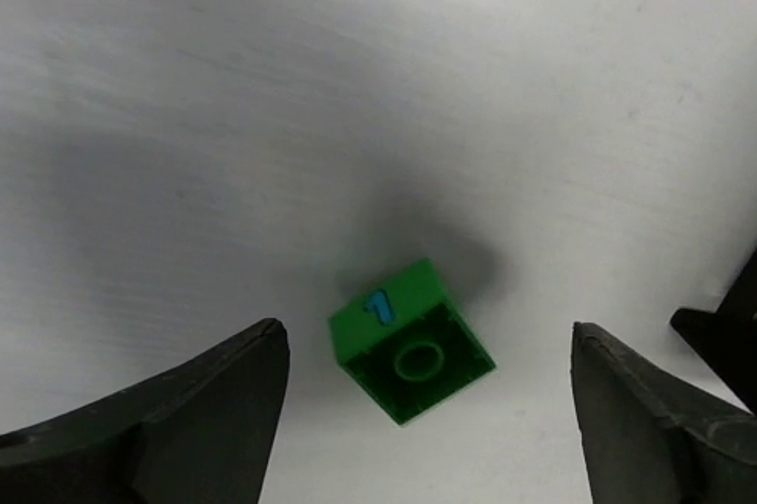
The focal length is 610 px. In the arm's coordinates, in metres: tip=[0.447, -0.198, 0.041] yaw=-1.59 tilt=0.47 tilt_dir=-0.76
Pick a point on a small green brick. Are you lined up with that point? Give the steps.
Small green brick: pixel (407, 346)
Where the gripper would land: (420, 321)
Gap right in the image ≈ -0.004 m
Gap up in the image ≈ -0.006 m
Image right, in the arm's axes = (cos(yaw), sin(yaw)) = (cos(-1.59), sin(-1.59)) = (-0.019, -1.000)
Image up, in the arm's axes = (-sin(yaw), cos(yaw)) = (1.000, -0.019)
Move = gap right × image right + gap up × image up = -0.004 × (-0.019, -1.000) + (-0.006) × (1.000, -0.019) = (-0.006, 0.004) m
New position = tip + move = (0.447, -0.198) + (-0.006, 0.004) = (0.441, -0.194) m
Length of the move = √((-0.006)² + 0.004²) = 0.007 m
Lined up (within 0.02 m)? 0.007 < 0.02, so yes
